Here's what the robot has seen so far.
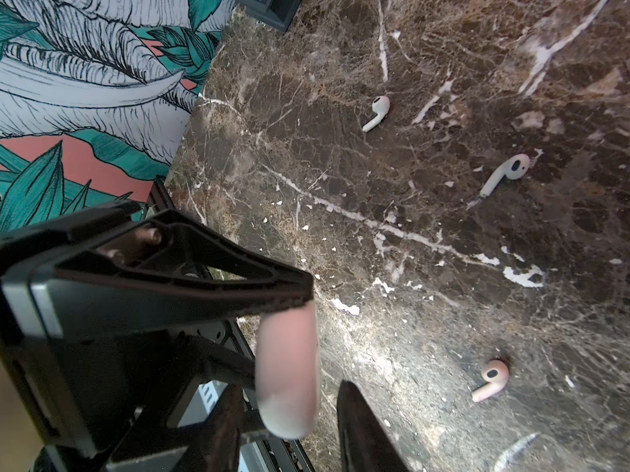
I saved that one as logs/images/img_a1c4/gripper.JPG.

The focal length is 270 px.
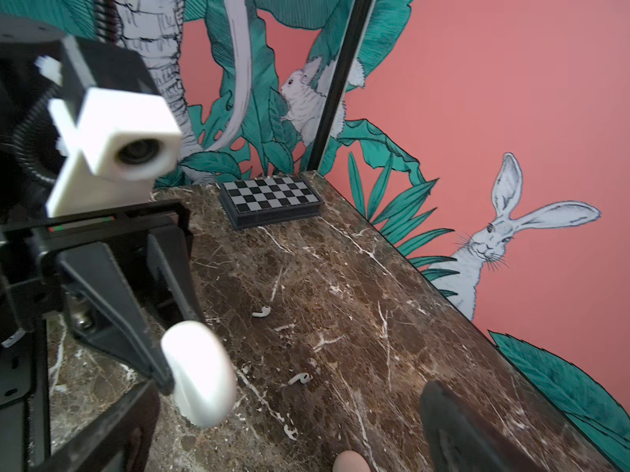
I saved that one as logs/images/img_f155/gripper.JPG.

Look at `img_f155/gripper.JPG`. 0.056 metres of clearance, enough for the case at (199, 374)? Yes.
